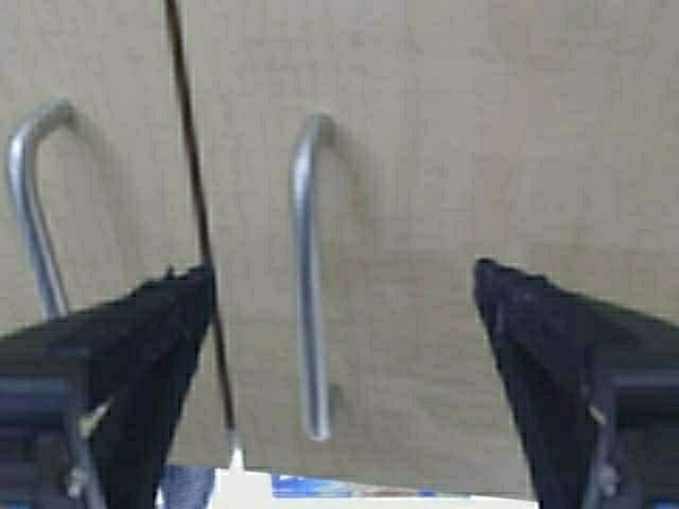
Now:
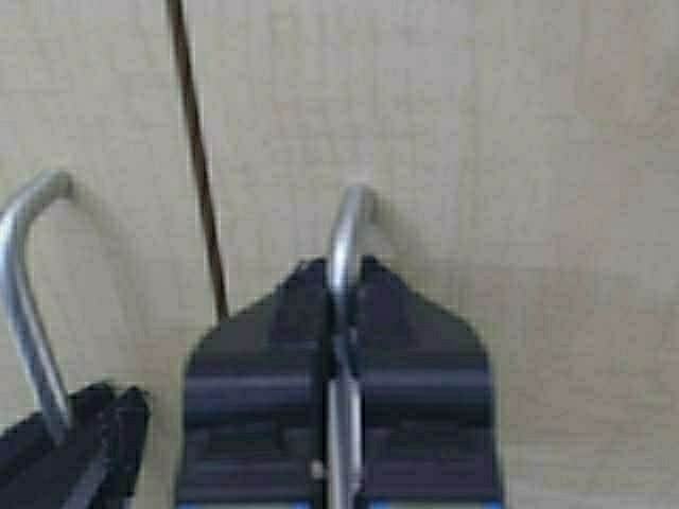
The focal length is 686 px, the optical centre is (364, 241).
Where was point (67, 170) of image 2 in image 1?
[68, 102]
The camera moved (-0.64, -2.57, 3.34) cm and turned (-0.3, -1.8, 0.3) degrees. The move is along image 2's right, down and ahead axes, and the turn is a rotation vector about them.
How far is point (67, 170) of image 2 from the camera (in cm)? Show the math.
In image 1: (68, 102)
Lens distortion: small
Corrected for the turn = (68, 102) rotated by (0.3, 1.8, -0.3) degrees = (92, 102)
Disparity in y = 102 - 170 = -68 px
Pixels from centre = 102 - 241 = -139 px
Depth = (focal length · move down - pixels from centre · move ahead) / disparity = (686 · (-2.57) - (-139) · 3.34) / (-68) = (-1763.02 - (-464.26)) / (-68) = -1298.76 / (-68) = 19.1 cm
